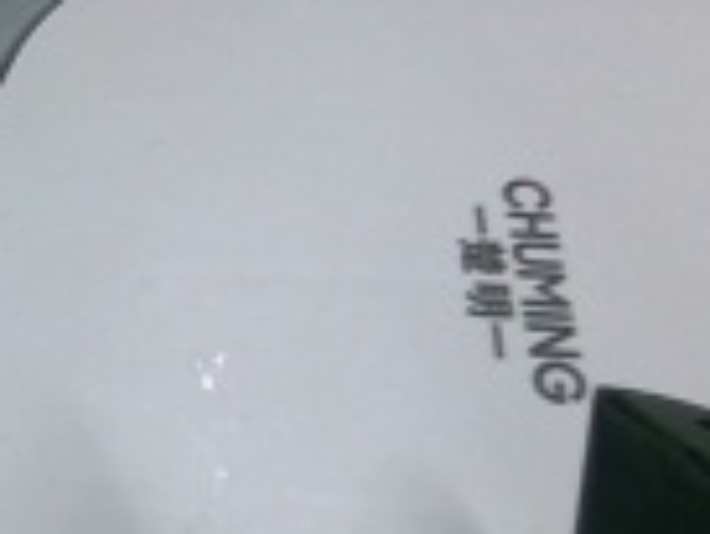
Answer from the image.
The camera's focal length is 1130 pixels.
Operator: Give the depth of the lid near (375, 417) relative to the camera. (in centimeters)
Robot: Approximately 13.6 centimeters
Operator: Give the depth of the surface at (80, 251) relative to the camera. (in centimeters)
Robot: Approximately 14.8 centimeters
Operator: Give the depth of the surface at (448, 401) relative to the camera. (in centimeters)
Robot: Approximately 13.9 centimeters
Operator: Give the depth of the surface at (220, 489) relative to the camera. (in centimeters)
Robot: Approximately 12.6 centimeters
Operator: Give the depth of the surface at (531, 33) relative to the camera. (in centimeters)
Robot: Approximately 19.0 centimeters
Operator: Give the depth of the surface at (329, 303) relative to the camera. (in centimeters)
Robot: Approximately 14.7 centimeters
